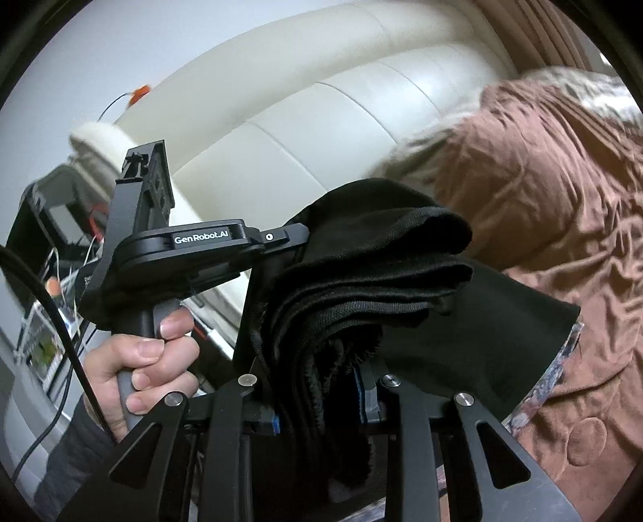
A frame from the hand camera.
<question>Check if the point at (320, 394) is closer to camera than the point at (515, 221). Yes or no?</question>
<answer>yes</answer>
<question>Give the depth of the point at (132, 330) relative to the camera. (in centimeters)</question>
<answer>around 11.3 centimetres</answer>
<question>Could you estimate how far the point at (282, 184) is from the camera? (in centimeters)</question>
<answer>around 47.0 centimetres</answer>
<question>Let me know the depth of the point at (273, 184). (in centimeters)</question>
<answer>around 46.9 centimetres</answer>
<question>Measure how far the point at (273, 184) and the point at (132, 330) are from each other. (in centimeters)</question>
<answer>around 40.9 centimetres</answer>
<question>depth from camera for the point at (262, 85)
(in centimeters)</question>
<answer>around 45.0 centimetres</answer>
